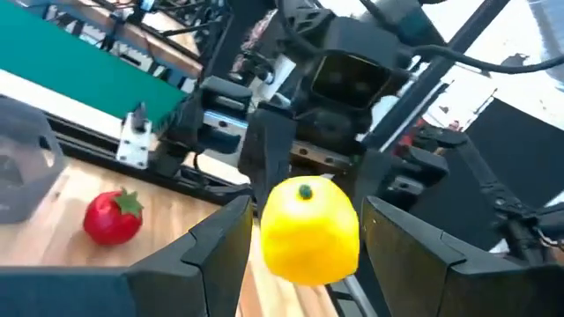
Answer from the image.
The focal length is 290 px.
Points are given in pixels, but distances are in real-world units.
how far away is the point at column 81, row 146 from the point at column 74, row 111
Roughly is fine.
13 centimeters.

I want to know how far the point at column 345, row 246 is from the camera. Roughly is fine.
12 centimeters.

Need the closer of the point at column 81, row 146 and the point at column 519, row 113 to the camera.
The point at column 81, row 146.

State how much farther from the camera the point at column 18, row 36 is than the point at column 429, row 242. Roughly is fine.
102 centimeters.

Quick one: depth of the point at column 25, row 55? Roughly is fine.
113 centimeters.

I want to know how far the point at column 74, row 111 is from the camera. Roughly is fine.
54 centimeters.

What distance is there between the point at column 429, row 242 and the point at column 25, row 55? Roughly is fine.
156 centimeters.

